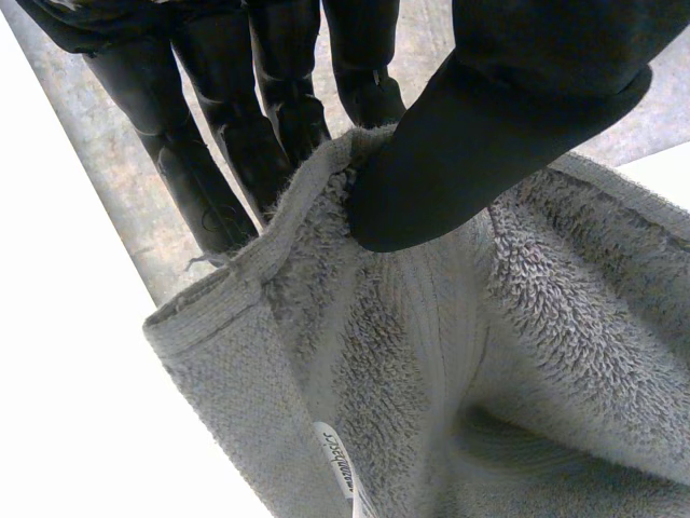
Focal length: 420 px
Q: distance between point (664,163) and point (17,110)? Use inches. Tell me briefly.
38 in
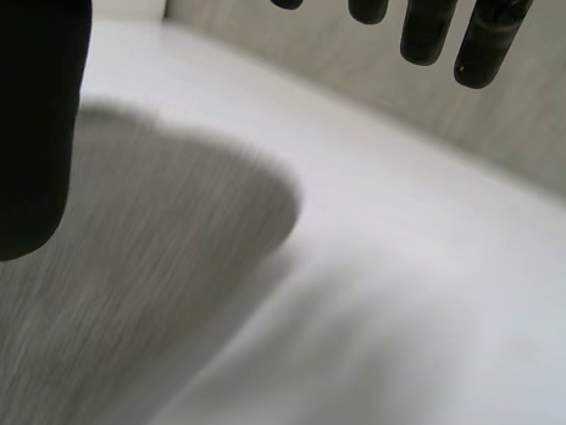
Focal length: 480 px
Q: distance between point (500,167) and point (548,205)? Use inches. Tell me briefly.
3 in
